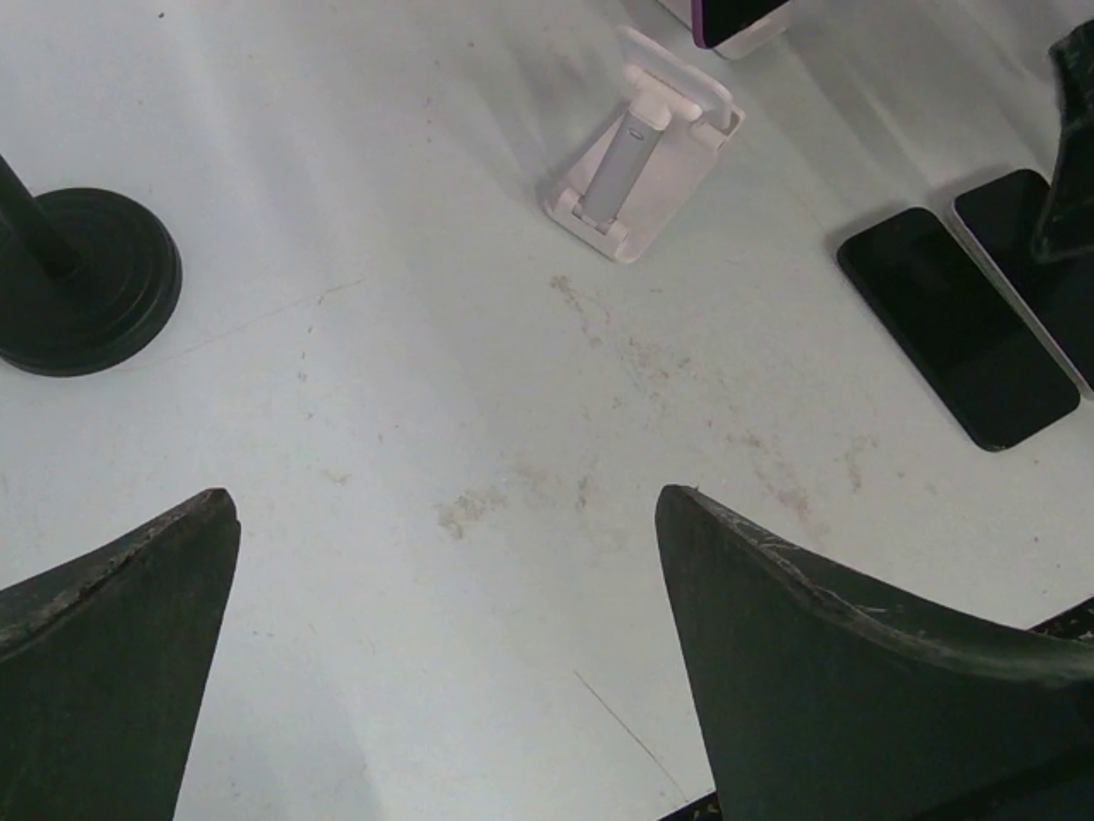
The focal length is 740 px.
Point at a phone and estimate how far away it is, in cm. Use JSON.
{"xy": [1007, 392], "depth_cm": 41.0}
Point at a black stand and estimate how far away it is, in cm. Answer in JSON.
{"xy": [70, 281], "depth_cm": 39.1}
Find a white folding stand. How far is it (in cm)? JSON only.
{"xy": [629, 183], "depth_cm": 39.6}
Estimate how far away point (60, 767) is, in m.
0.084
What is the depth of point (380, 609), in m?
0.356
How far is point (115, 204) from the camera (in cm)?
41.5
